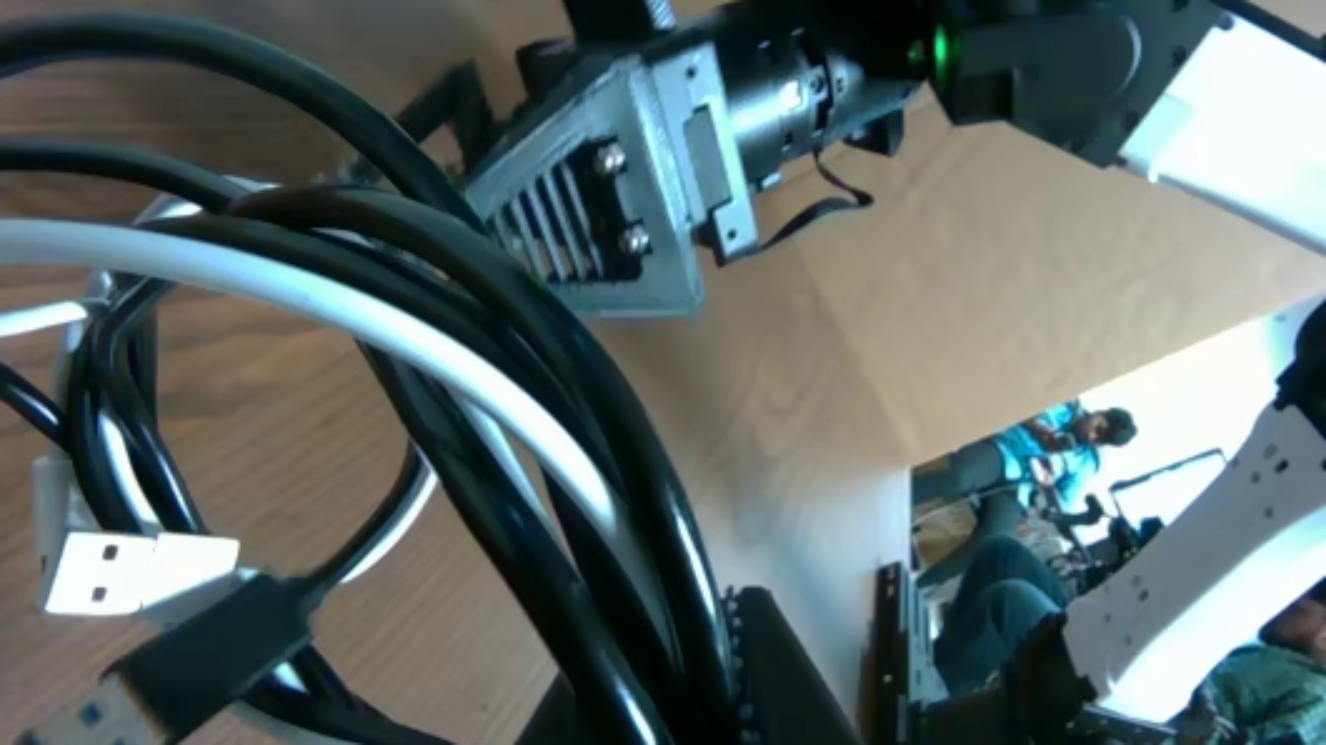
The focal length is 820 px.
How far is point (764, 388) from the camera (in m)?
0.682
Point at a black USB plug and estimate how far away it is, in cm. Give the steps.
Position in the image: (176, 681)
Opposite edges: (145, 646), (204, 723)
Size in the image = √((204 - 145)² + (723 - 646)²) = 97 px
Physical size ≈ 1.4 cm
Distance from the camera = focal length · physical size / size in the image = 820 · 1.4 / 97 = 11.8 cm
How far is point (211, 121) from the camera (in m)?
0.278
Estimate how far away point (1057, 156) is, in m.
0.921
